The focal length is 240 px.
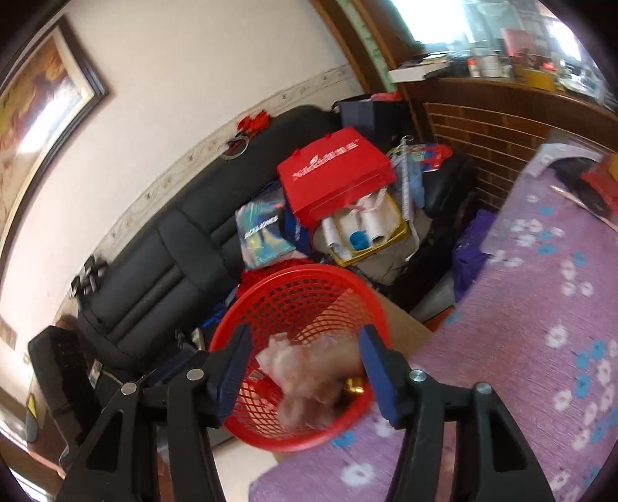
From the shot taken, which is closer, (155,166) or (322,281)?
(322,281)

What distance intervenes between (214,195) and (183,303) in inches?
19.45

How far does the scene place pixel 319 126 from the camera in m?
0.954

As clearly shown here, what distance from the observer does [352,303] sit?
0.244 meters

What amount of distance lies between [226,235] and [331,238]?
0.492m

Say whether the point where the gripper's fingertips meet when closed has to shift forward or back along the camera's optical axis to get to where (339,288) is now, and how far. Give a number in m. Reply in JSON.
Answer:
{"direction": "forward", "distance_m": 0.122}

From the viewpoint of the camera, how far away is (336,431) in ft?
0.463

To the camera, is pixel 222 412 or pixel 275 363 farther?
pixel 275 363

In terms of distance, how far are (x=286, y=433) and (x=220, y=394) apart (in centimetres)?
16.3

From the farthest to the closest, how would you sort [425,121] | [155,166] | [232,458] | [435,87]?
[155,166] → [425,121] → [232,458] → [435,87]

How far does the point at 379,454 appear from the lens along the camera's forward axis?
132mm

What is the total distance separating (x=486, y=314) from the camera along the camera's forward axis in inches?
6.45

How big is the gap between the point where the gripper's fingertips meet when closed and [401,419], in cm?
7.6

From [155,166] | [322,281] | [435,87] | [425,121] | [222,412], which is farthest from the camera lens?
[155,166]

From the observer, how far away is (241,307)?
11.30 inches

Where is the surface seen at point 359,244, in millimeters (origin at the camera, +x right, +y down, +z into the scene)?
(158, -65, 675)

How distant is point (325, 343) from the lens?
0.236 meters

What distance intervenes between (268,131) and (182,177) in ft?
1.592

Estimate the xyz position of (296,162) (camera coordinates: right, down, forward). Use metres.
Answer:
(-0.030, -0.392, 0.833)

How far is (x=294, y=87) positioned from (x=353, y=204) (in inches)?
34.60

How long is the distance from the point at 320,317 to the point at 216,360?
214 millimetres

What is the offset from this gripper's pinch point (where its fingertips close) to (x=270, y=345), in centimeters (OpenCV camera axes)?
(-3.8, 4.8, 11.7)

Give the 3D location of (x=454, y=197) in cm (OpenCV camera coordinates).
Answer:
(54.7, -25.4, 71.5)

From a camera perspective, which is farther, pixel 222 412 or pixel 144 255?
pixel 144 255

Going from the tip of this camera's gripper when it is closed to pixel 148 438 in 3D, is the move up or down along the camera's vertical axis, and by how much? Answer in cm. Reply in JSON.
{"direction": "down", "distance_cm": 1.7}

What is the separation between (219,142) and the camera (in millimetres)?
1022

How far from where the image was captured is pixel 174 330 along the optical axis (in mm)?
971
